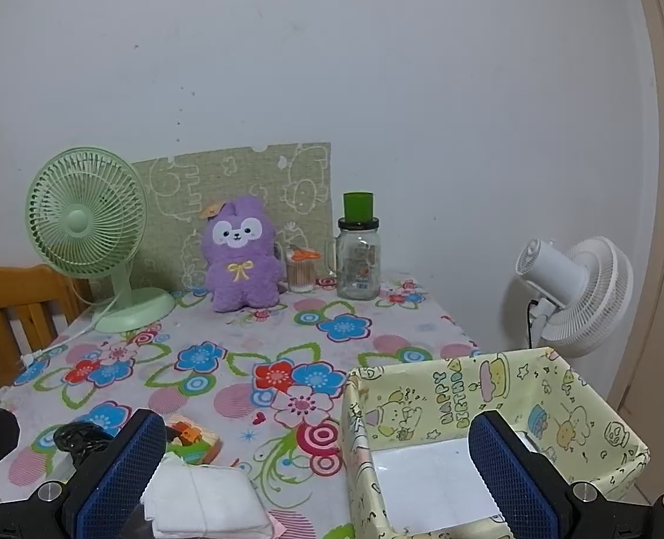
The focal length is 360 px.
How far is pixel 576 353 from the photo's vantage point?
639 mm

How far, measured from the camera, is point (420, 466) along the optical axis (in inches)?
10.85

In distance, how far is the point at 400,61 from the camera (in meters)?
0.661

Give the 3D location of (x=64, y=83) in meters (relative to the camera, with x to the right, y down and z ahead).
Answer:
(-0.566, -0.428, 0.554)

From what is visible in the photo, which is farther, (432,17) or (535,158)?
(535,158)

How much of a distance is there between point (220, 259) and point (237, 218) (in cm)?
8.8

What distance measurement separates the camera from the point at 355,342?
1.658ft

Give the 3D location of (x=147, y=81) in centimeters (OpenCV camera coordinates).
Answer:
(-36.2, -39.2, 59.8)

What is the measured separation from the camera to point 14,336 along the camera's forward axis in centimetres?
68.1

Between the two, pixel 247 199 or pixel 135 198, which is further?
pixel 247 199

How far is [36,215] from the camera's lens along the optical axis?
434 mm

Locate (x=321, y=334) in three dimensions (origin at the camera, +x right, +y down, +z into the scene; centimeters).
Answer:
(-1.5, 9.5, 53.0)

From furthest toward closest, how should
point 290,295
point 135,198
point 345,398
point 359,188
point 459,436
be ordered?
point 359,188, point 290,295, point 135,198, point 459,436, point 345,398

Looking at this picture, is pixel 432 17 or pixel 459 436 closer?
pixel 459 436

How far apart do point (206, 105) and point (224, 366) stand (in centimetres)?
50.3

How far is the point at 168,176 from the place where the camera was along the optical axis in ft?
2.194

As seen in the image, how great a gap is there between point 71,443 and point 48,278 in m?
0.582

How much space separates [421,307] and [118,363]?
498mm

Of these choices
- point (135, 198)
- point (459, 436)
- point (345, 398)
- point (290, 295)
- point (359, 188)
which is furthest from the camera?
point (359, 188)

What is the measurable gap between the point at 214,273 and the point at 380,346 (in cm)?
31.3

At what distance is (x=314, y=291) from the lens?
2.285 feet

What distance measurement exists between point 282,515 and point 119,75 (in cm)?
79.8

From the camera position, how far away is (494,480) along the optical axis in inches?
3.21
